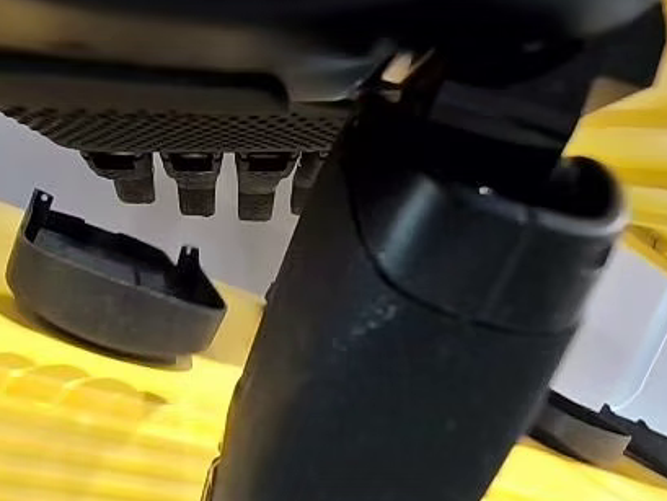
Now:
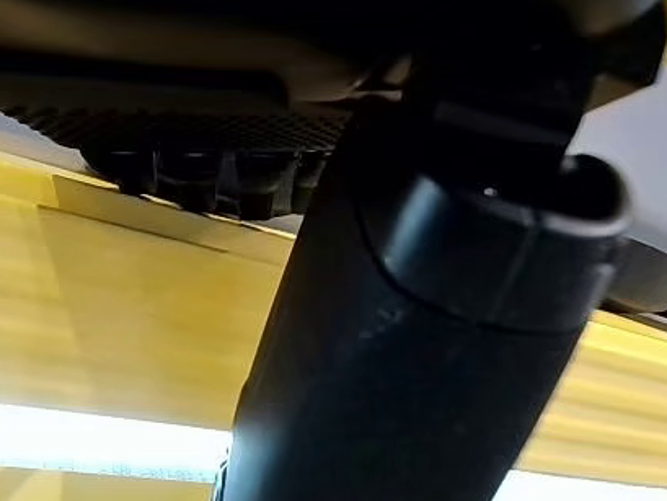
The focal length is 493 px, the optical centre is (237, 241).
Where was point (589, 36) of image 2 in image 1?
on the gripper
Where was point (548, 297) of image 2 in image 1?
on the gripper
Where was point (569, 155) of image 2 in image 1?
on the gripper
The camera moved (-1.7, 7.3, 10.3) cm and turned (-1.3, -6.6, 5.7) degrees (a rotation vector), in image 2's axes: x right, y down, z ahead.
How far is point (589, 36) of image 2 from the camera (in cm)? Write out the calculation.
Match in image 1: it moves with the camera, so can't triangulate
Estimated depth ≈ 5.7 cm
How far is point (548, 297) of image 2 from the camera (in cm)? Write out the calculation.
Match in image 1: it moves with the camera, so can't triangulate
Estimated depth ≈ 5.8 cm
